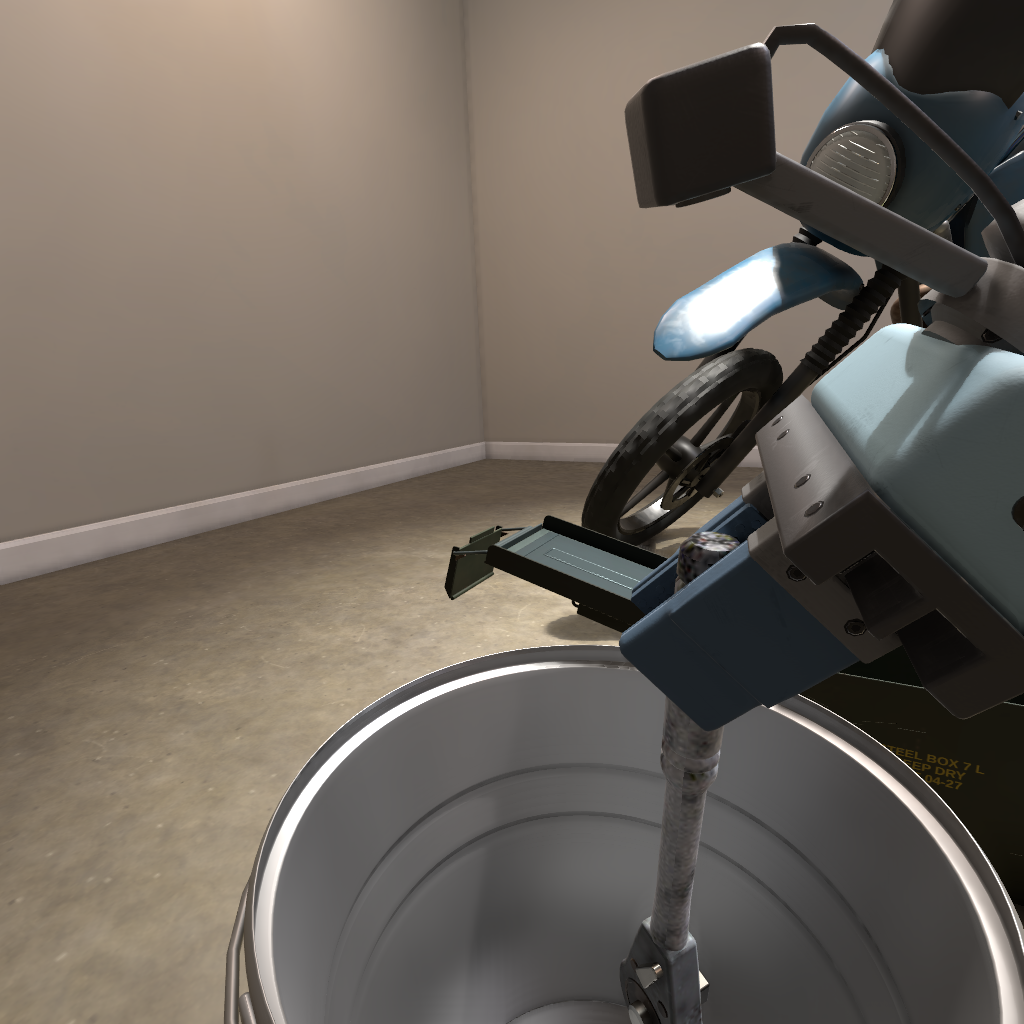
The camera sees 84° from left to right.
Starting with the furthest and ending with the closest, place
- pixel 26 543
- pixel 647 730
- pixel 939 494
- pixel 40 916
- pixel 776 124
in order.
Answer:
pixel 776 124 > pixel 26 543 > pixel 40 916 > pixel 647 730 > pixel 939 494

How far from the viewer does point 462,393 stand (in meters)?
3.114

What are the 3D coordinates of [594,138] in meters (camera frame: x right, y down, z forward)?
(0.396, -1.794, 2.707)

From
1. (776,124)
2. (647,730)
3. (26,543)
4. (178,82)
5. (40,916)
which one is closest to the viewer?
(647,730)

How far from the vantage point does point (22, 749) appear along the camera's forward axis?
71.8 centimetres

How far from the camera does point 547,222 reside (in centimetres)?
289.9

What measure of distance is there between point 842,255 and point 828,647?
278.9 centimetres

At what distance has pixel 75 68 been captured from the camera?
1438 mm

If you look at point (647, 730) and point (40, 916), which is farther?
point (40, 916)

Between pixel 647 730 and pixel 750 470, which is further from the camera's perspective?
pixel 750 470

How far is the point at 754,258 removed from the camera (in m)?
0.943

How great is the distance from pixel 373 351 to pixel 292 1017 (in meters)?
2.503

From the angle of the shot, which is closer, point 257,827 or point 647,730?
point 647,730

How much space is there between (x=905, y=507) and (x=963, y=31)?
101.3 cm

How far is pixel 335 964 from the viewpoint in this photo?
0.259 meters

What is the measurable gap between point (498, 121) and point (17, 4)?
208.7 cm

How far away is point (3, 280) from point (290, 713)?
135.3 cm

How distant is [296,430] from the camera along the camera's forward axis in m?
2.134

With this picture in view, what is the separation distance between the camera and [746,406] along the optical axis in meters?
1.332

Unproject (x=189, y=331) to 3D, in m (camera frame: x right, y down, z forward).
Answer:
(-0.999, -0.559, 1.746)

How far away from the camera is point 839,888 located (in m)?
0.276

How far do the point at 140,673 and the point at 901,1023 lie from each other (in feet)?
3.324

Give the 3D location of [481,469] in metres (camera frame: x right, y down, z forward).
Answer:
(-0.159, -0.221, 2.937)
